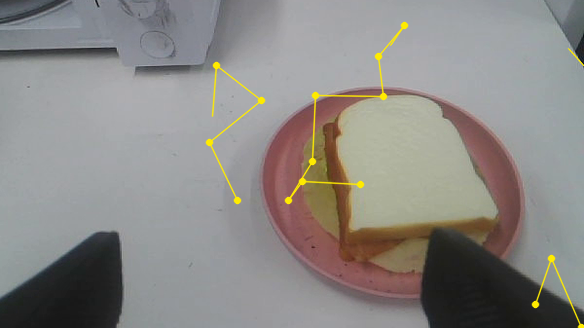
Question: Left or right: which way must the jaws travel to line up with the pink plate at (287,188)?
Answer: right

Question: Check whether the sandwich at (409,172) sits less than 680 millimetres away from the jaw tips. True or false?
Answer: true

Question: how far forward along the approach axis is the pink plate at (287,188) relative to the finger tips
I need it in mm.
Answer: 283 millimetres

